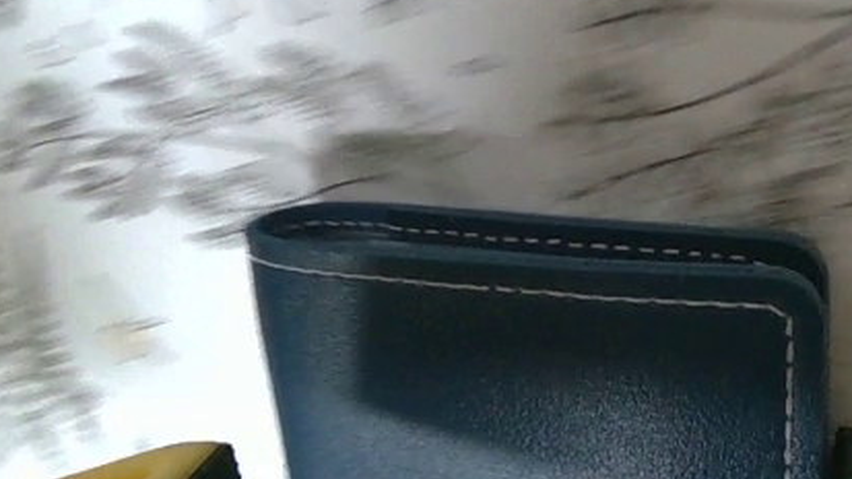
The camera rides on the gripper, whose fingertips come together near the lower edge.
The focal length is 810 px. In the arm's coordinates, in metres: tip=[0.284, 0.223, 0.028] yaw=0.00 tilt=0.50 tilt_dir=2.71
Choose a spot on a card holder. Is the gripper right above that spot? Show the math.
Card holder: pixel (543, 409)
Going straight down, the gripper lands at: (538, 473)
Error right in the picture: about 0.001 m
Error up in the picture: about 0.009 m
Picture right, in the arm's axes = (cos(yaw), sin(yaw)) = (cos(0.00), sin(0.00)) = (1.000, 0.000)
Picture up, in the arm's axes = (-sin(yaw), cos(yaw)) = (0.000, 1.000)
Move = error right * picture right + error up * picture up = 0.001 * (1.000, 0.000) + 0.009 * (0.000, 1.000) = (0.001, 0.009) m
New position = tip + move = (0.284, 0.223) + (0.001, 0.009) = (0.285, 0.232) m
Distance to move = sqrt(0.001^2 + 0.009^2) = 0.009 m
Lined up (within 0.02 m)? 0.009 < 0.02, so yes
